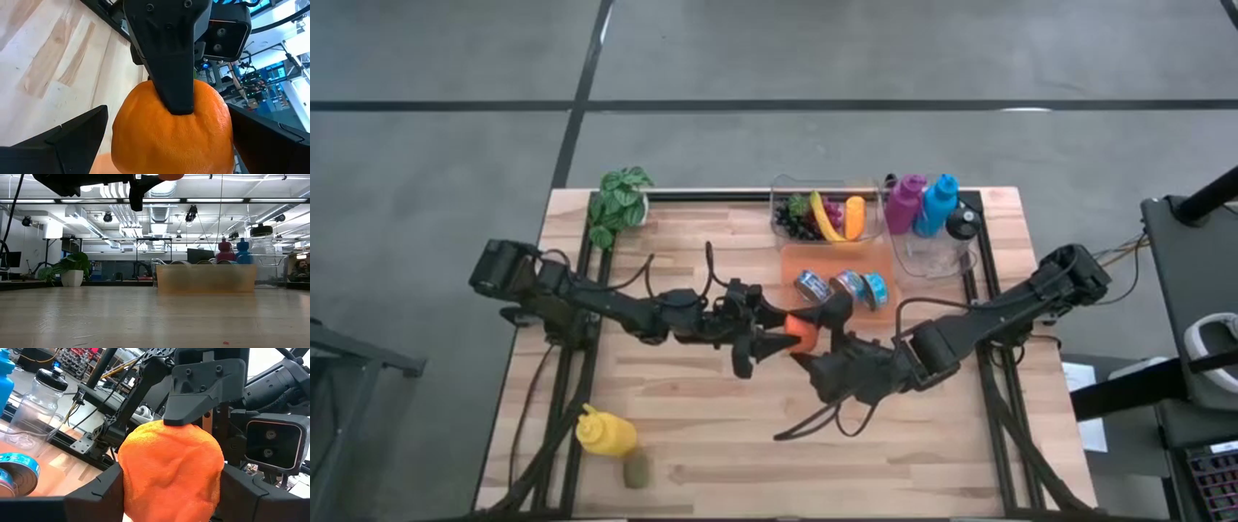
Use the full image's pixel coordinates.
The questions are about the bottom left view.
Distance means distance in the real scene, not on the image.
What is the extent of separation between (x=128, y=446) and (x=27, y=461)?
0.295 m

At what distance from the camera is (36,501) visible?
0.035 m

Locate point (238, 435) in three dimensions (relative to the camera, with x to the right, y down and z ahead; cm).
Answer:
(8.3, -0.1, 15.6)

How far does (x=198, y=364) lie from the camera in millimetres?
127

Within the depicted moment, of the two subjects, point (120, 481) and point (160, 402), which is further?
point (160, 402)

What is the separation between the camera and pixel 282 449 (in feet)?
0.460

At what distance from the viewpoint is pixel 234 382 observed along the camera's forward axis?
0.118 meters

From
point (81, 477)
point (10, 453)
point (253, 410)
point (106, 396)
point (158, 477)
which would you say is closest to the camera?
point (158, 477)

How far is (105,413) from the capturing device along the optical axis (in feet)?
2.695

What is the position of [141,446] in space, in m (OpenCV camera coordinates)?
(-0.008, 0.005, 0.082)

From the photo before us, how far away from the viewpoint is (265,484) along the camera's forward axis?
69mm

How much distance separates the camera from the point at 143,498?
8.2 centimetres

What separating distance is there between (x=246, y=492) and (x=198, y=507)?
2.7cm

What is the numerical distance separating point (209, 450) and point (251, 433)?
0.099 metres

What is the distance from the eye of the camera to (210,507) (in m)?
0.084

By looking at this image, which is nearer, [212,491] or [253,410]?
[212,491]

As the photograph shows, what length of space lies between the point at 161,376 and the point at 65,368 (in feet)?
17.382
